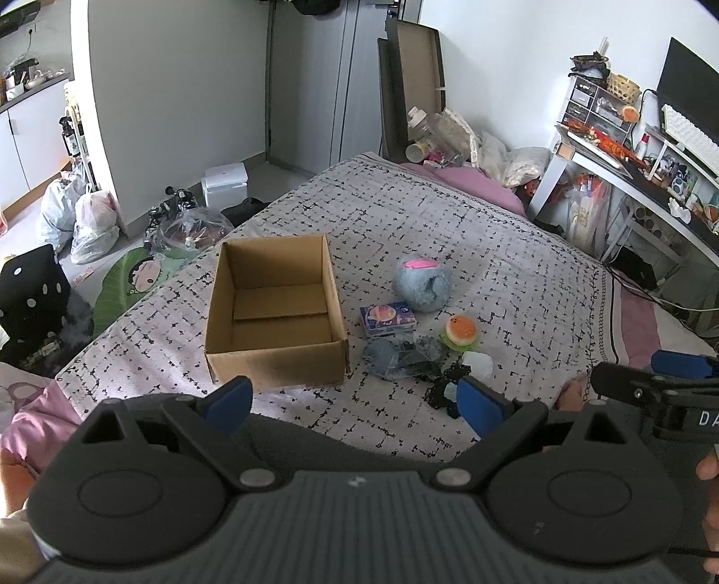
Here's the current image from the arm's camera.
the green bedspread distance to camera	green bedspread not visible
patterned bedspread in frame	yes
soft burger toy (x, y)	(459, 331)
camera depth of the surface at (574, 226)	0.93m
